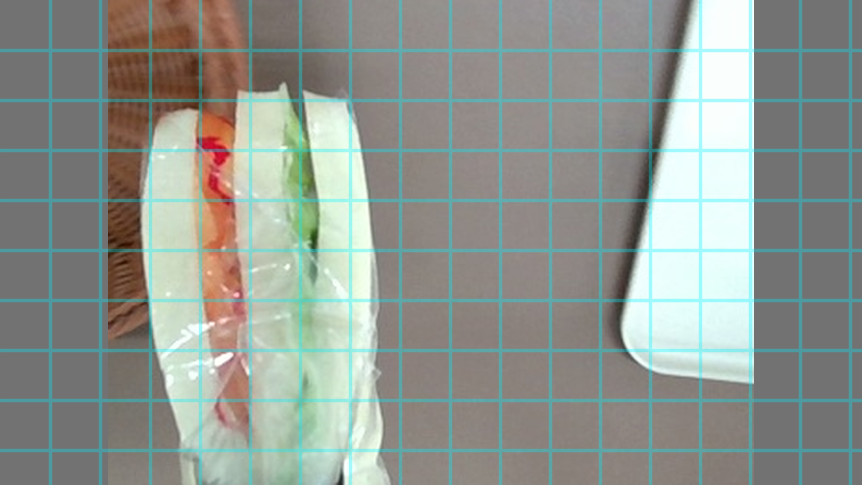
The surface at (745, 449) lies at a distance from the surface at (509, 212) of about 23.3 centimetres.
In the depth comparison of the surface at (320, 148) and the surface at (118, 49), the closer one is the surface at (320, 148).
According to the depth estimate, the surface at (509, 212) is 44.1 centimetres from the camera.
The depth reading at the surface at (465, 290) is 45.8 centimetres.
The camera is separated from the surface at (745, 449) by 50.0 centimetres.
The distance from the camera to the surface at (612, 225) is 44.6 centimetres.
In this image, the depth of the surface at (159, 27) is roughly 38.3 centimetres.
